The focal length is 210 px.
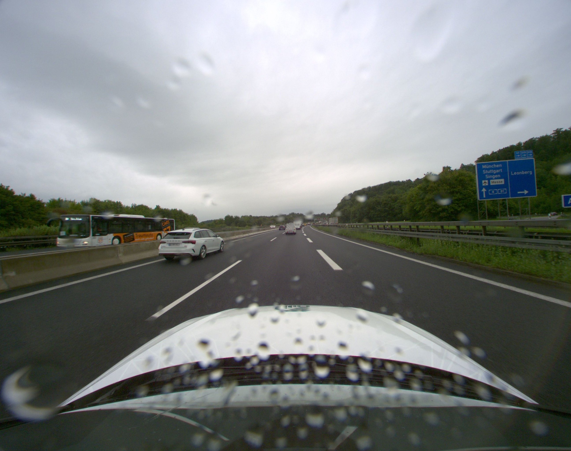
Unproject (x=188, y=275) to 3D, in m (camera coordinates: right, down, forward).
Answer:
(-3.20, 1.60, 6.77)

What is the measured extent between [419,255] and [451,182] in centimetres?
4080

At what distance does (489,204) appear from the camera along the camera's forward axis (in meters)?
46.7

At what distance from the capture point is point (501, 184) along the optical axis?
2310 cm

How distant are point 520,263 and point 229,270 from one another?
8.84 meters

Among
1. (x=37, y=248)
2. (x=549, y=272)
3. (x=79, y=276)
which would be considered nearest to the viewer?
(x=549, y=272)

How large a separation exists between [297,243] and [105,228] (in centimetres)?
1616

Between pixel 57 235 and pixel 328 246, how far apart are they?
26118 mm

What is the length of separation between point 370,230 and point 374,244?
9.15 ft

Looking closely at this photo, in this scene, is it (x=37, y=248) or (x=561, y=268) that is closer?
(x=561, y=268)

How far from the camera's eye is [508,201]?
64556mm

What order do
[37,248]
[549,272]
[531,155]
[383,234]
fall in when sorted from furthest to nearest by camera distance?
[531,155], [37,248], [383,234], [549,272]

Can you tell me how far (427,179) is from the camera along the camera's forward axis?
48.8m

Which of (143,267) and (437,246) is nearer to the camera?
(143,267)

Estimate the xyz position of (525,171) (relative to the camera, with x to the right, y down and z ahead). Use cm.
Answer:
(2544, -558, 2301)

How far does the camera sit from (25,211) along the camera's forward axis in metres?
38.2

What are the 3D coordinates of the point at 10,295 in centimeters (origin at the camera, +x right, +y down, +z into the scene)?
(-661, 166, 506)

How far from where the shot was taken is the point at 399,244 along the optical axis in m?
13.2

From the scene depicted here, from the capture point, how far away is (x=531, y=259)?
5.93m

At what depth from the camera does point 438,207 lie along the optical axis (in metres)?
42.0

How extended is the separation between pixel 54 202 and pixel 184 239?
75967mm

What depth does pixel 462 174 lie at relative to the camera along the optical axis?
40588 mm

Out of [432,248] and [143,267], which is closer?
[143,267]
